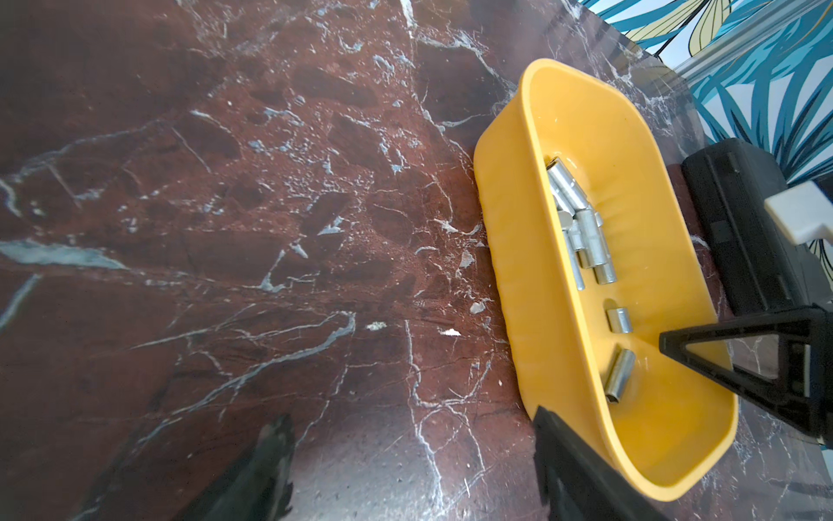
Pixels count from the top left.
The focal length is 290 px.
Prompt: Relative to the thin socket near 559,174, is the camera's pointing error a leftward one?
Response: Yes.

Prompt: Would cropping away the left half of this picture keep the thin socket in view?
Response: Yes.

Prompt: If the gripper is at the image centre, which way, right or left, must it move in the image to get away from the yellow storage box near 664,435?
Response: Left.

